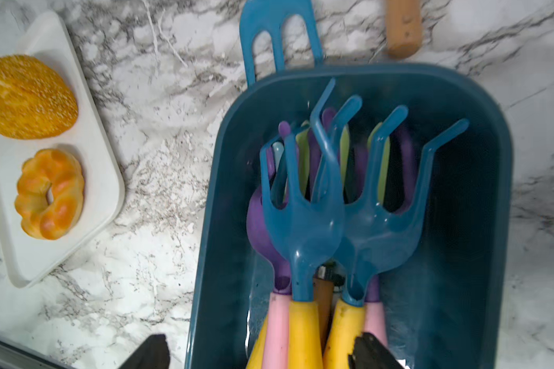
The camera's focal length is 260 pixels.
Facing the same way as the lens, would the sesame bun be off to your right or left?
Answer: left
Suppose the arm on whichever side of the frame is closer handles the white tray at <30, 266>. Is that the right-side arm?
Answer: no
